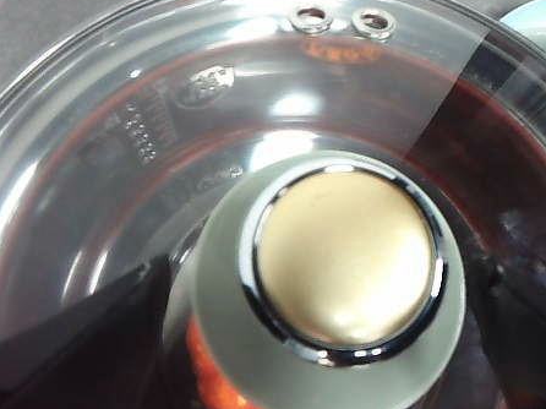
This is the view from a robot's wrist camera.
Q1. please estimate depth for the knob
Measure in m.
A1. 0.11 m

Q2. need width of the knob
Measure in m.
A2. 0.04 m

